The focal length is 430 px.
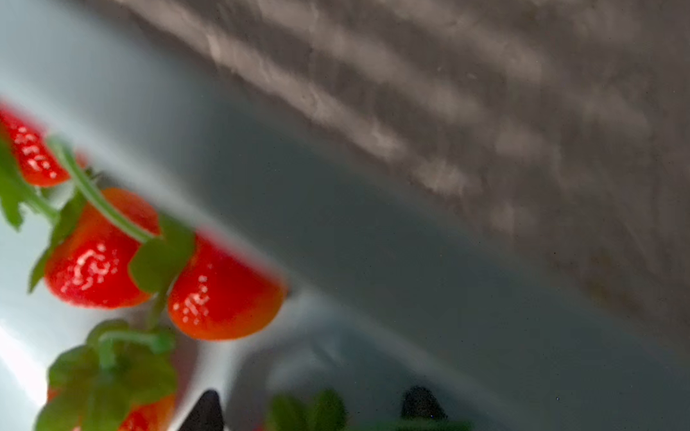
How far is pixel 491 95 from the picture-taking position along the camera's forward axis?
98 millimetres

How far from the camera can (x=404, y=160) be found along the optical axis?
0.098m

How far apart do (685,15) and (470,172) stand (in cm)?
5.7

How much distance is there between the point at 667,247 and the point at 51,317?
0.141m

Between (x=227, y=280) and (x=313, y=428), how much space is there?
0.038 m

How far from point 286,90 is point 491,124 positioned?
0.047 metres

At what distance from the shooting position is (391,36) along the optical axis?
9.7 cm

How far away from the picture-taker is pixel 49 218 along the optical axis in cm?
9.2

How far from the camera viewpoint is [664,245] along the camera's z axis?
0.099 m

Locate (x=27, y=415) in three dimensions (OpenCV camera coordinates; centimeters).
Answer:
(-7.7, 4.5, 10.4)

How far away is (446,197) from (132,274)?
0.222 ft

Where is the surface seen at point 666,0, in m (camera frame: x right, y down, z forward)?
(0.071, -0.045, 0.096)

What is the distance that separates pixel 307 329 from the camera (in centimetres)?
10.1

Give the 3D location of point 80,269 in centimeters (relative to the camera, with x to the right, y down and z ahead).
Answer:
(-5.4, 1.0, 8.7)

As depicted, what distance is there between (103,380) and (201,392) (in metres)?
0.023

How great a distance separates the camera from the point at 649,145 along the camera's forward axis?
9.8 centimetres

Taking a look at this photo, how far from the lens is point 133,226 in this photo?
0.087 meters

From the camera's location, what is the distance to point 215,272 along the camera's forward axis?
0.084 m
